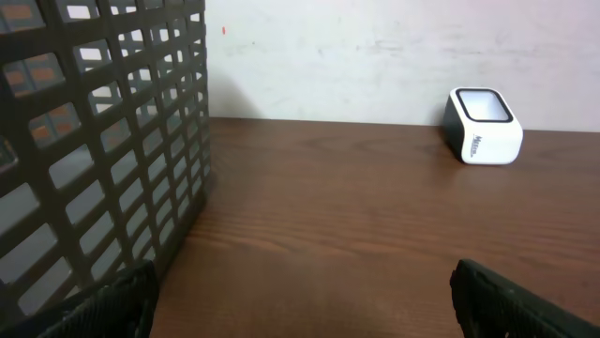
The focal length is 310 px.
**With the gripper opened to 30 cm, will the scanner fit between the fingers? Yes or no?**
Yes

